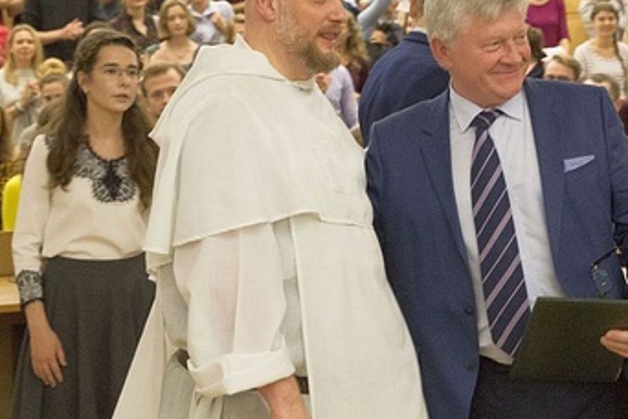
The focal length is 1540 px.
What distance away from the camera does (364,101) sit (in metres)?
3.92

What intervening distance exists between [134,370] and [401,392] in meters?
0.59

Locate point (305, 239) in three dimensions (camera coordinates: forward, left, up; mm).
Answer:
(2801, 15, -54)

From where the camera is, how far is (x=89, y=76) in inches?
173

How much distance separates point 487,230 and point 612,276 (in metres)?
0.26

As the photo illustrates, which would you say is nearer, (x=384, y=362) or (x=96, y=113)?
(x=384, y=362)

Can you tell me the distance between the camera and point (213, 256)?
2.75m

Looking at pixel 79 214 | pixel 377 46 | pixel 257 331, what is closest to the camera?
pixel 257 331

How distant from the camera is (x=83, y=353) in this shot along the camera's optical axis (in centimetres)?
449

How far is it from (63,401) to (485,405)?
1796 mm

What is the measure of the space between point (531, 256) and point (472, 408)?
32 centimetres

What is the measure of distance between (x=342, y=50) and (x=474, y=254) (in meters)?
6.40

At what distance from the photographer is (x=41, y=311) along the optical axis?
445 cm

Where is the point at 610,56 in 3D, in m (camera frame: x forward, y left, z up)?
(9.37, -1.82, 0.94)

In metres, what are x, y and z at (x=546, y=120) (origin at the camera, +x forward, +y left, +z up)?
(3.07, -0.46, 0.18)

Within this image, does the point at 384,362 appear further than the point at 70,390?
No

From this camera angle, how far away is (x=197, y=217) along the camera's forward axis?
275cm

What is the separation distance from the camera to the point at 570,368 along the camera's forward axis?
294 centimetres

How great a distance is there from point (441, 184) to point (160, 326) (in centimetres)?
62

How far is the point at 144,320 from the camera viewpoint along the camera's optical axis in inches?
179

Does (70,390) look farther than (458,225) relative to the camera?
Yes

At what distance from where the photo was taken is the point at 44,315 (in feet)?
14.7

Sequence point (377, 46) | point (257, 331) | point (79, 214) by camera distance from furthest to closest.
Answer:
point (377, 46) > point (79, 214) > point (257, 331)
